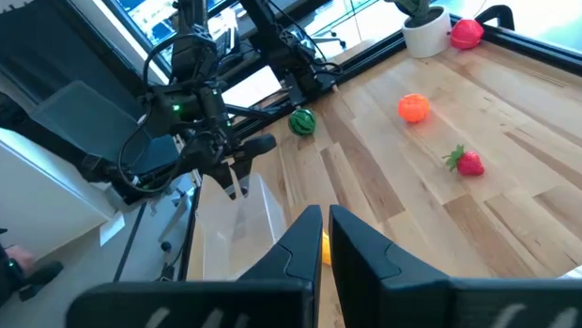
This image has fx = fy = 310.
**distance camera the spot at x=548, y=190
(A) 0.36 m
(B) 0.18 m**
(A) 0.36 m

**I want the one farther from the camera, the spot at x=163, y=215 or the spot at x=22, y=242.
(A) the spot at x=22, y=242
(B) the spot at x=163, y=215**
(A) the spot at x=22, y=242

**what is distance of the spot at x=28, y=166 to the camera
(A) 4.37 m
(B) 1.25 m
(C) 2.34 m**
(C) 2.34 m

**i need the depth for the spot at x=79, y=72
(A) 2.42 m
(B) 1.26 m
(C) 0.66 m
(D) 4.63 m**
(A) 2.42 m

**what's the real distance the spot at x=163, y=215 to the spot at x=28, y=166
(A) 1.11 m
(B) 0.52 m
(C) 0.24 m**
(A) 1.11 m

